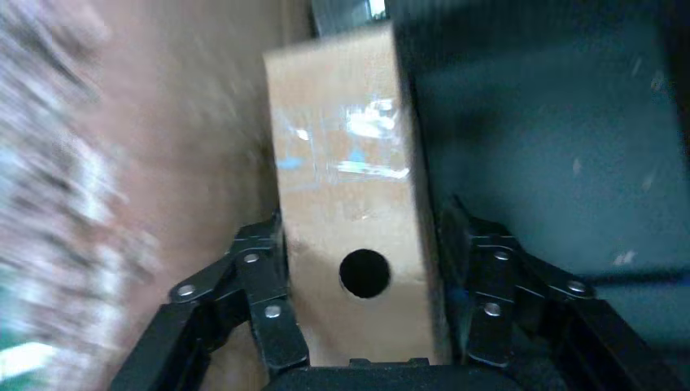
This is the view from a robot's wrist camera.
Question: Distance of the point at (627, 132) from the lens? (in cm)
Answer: 20.8

